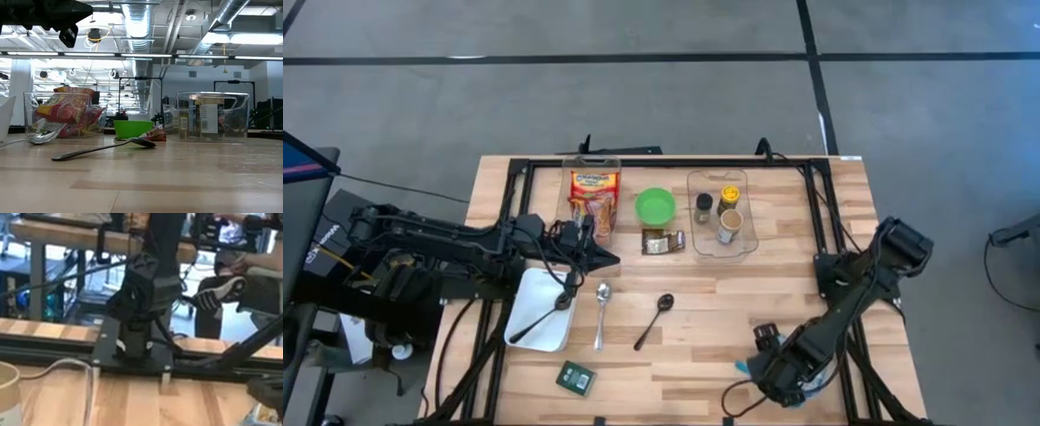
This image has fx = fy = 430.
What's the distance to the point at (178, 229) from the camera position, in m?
0.608 metres
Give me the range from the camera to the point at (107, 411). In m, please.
0.576 metres
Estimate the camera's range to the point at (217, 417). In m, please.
0.582 metres
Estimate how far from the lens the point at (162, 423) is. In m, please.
0.556 metres
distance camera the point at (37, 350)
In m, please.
0.720 metres
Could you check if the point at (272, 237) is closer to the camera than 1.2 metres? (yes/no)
no
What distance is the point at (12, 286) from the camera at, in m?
2.587 metres
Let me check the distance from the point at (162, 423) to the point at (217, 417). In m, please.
0.081 metres
